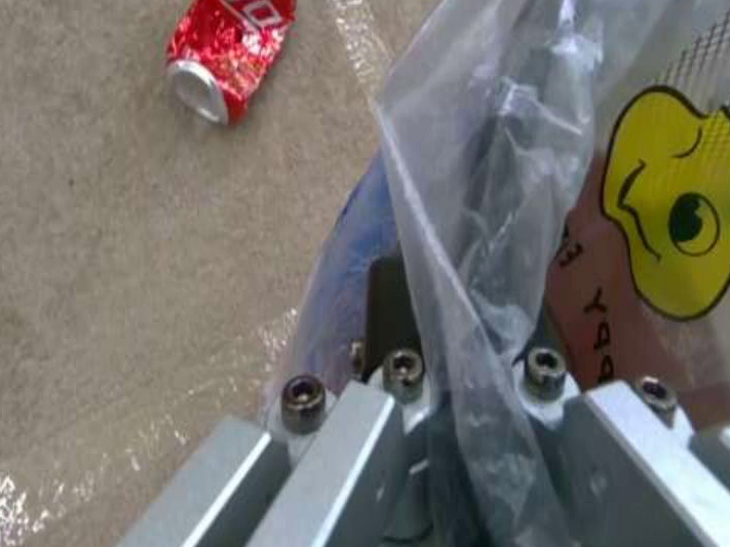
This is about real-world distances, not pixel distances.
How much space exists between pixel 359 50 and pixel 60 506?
1.223ft

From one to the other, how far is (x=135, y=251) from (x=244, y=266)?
3.22 inches

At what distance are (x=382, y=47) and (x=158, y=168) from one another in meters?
0.23

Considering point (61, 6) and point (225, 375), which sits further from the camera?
point (61, 6)

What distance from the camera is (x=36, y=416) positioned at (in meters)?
0.35

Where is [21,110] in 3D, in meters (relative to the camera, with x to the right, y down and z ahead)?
(-0.267, -0.096, 0.402)

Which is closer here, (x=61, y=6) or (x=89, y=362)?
(x=89, y=362)

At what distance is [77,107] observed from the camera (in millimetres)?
413

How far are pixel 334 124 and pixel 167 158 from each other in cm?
14.5

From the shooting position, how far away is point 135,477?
36.1 cm

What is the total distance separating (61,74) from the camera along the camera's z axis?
1.366 feet

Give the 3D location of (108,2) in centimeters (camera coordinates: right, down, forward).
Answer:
(-22.2, -17.7, 44.1)

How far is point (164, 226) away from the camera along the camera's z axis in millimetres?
406

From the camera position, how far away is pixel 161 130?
42.5 centimetres

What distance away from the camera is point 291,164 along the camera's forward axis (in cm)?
44.5

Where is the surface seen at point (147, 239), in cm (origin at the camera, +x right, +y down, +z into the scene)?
(-16.8, -2.0, 40.1)

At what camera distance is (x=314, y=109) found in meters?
0.47

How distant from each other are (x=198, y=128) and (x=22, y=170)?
0.424ft

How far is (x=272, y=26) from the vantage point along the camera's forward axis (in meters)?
0.46

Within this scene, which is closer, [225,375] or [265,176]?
[225,375]

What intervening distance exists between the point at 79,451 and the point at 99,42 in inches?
9.85
